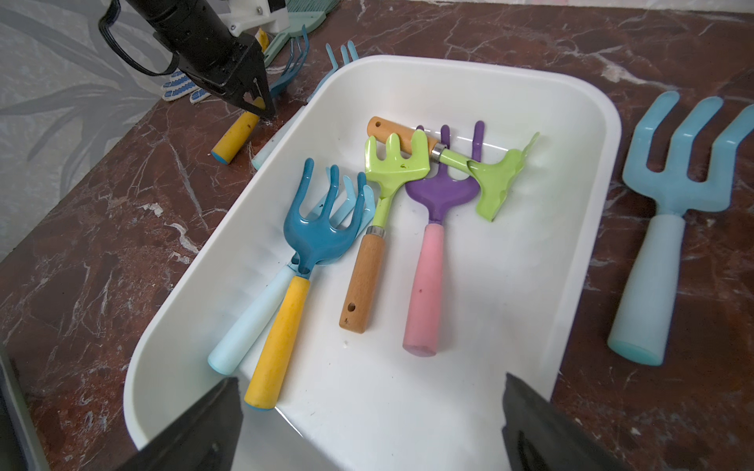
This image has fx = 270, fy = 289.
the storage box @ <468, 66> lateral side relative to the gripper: Right.
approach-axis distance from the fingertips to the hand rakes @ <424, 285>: 10.9cm.
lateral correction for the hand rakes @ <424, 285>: Right.
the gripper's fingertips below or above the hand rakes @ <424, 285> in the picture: Below.
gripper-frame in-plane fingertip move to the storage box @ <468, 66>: Right by 8.5cm and up by 10.9cm.
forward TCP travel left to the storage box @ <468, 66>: 20.6cm.
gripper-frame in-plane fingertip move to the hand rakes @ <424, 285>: Right by 4.3cm and down by 3.7cm.
